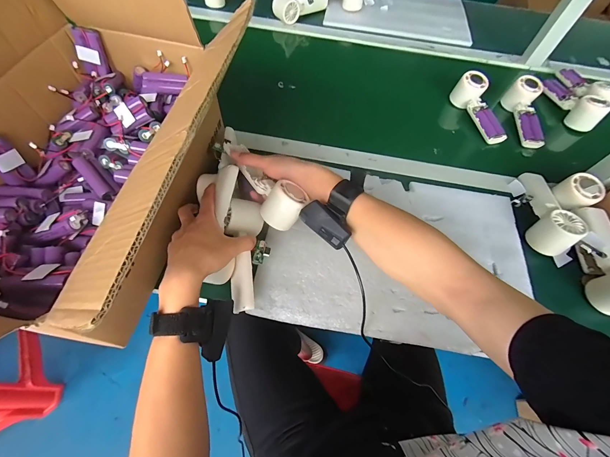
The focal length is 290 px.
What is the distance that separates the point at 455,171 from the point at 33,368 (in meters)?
1.294

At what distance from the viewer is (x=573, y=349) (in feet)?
0.734

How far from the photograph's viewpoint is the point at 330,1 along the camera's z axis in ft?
2.725

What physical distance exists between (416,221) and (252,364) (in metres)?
0.413

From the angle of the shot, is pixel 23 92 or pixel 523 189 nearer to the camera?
pixel 23 92

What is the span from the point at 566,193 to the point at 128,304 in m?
0.687

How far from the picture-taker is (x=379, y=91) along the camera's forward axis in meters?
0.868

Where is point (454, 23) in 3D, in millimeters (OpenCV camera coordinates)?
(417, -574, 834)

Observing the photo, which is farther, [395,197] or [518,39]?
[518,39]

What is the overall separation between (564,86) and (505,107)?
172mm

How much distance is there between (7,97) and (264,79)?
27.81 inches

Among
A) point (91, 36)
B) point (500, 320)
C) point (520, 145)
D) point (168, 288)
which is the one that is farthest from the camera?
point (520, 145)

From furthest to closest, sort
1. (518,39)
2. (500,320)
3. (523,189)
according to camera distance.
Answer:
(518,39) → (523,189) → (500,320)

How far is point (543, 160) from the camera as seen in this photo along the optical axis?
607 mm

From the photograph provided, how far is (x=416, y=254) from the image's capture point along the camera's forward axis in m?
0.331

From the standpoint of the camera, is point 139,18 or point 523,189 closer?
point 139,18

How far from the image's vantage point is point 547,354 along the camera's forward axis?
22.8 centimetres

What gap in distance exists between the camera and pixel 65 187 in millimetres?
399

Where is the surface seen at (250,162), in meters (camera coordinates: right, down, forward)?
(-0.081, -0.096, 0.424)

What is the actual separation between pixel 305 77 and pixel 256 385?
88.3cm

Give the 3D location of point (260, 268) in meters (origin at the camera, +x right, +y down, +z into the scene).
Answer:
(-0.067, 0.060, 0.420)

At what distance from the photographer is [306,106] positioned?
990mm

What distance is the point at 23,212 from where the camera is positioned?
1.125 ft
